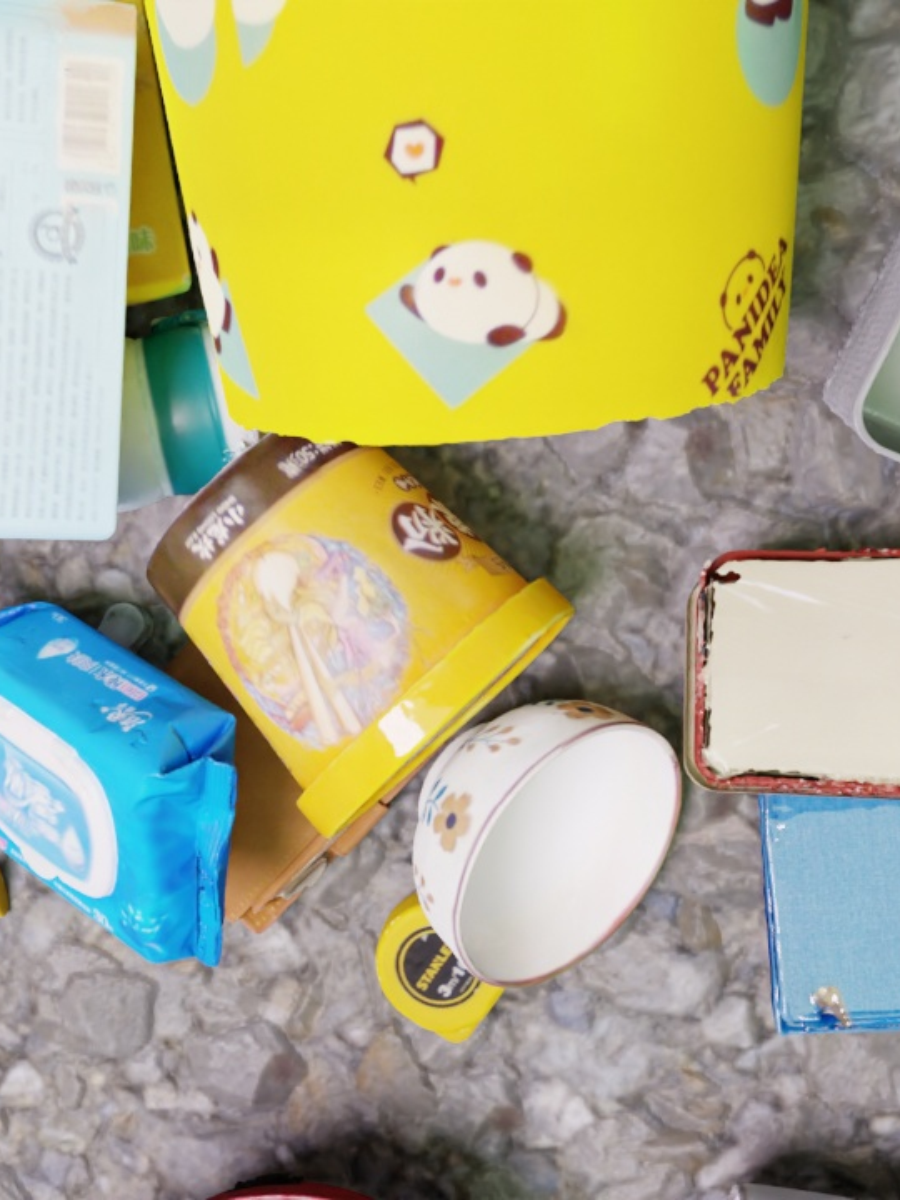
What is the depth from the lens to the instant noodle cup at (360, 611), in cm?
54.3
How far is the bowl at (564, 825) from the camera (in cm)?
58.6
